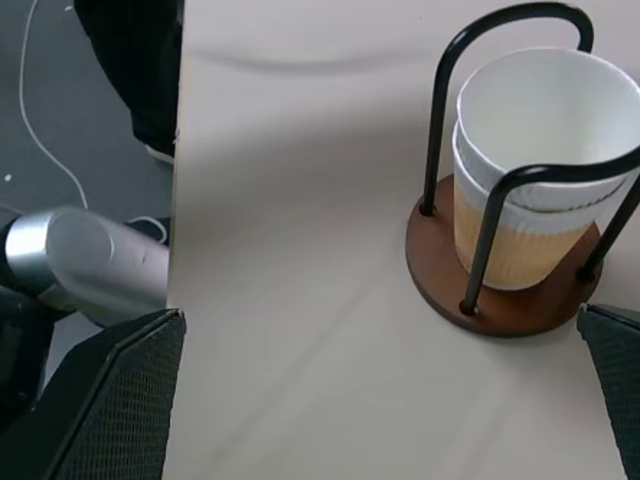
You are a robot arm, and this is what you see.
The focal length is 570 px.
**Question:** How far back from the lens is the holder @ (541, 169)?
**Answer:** The range from the camera to the holder @ (541, 169) is 204 mm.

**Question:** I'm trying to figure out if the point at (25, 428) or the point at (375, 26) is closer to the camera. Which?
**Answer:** Of the point at (25, 428) and the point at (375, 26), nearest the camera position is the point at (25, 428).

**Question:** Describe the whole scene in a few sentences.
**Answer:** A pale tabletop holds a round brown wooden base with curved black bars, and stacked paper cups stand inside it. Dark textured gripper fingers show at the lower left and right edges. Past the left edge of the table there is a grey floor with a white cable, someone's dark-clothed leg and a silvery rounded piece of equipment.

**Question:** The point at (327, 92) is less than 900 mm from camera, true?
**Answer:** yes

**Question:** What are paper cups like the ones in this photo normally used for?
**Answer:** Holding drinks

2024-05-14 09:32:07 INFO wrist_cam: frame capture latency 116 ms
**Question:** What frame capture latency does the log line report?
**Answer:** 116 ms

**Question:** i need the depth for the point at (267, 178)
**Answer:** The range from the camera to the point at (267, 178) is 370 mm.

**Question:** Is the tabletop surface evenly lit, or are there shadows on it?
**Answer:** The tabletop has soft, faint shadows across it.

